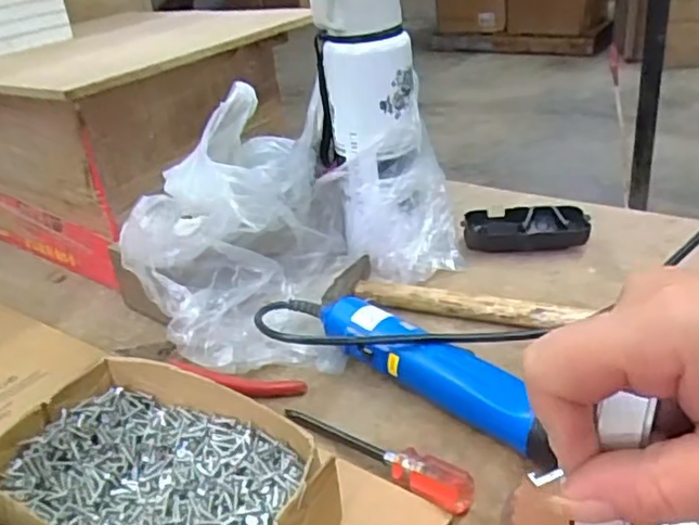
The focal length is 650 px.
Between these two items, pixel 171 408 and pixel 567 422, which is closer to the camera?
pixel 567 422

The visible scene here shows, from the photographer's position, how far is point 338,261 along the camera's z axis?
61.4 cm

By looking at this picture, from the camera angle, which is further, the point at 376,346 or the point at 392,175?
the point at 392,175

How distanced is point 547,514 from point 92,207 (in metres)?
0.45

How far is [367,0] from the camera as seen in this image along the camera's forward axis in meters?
0.51

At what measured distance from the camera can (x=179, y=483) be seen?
349 mm

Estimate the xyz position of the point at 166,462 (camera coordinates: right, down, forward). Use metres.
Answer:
(-0.104, 0.113, 0.370)

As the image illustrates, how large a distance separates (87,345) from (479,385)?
0.31 m

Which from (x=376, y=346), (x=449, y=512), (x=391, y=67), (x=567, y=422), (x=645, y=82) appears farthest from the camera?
(x=645, y=82)

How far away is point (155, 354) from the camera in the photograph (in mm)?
490

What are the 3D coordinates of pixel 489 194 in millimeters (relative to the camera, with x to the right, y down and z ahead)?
(152, -74, 705)

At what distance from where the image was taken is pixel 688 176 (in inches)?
81.11

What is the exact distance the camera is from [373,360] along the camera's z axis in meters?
0.45

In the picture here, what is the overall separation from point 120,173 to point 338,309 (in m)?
0.23

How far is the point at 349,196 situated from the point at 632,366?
1.414ft

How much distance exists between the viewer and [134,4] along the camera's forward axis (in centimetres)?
83.4

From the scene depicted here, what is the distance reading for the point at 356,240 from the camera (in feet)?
1.96

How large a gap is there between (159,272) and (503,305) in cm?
26.3

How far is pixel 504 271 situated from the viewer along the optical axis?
0.57 metres

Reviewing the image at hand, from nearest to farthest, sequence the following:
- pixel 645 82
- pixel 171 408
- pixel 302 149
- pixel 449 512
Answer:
pixel 449 512
pixel 171 408
pixel 302 149
pixel 645 82

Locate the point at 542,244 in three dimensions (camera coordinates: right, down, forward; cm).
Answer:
(17.2, -1.6, 57.9)

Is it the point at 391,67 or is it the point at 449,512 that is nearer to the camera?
the point at 449,512

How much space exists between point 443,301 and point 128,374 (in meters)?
0.24
